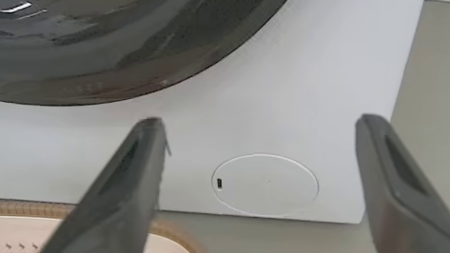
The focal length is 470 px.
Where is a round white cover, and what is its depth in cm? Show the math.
Position in the image: (264, 184)
Edges: (212, 185), (318, 185)
Apparent span = 318 - 212 = 106 px
Physical span ~ 11.1 cm
Distance from the camera = focal length * physical span / apparent span = 470 * 11.1 / 106 = 49.2 cm
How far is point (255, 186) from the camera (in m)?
0.492
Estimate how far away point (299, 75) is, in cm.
39.3
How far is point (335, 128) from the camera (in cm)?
42.8
